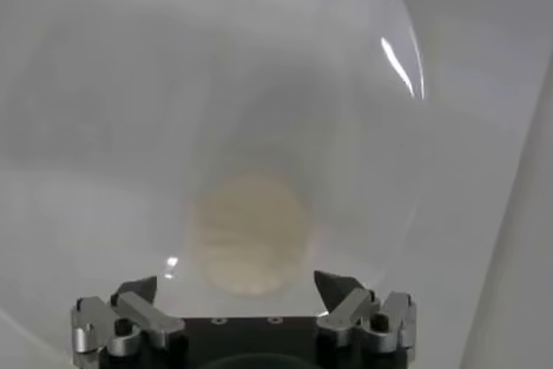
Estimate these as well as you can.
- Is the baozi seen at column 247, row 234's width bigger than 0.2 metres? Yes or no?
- No.
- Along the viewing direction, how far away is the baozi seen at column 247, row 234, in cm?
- About 27.0 centimetres.
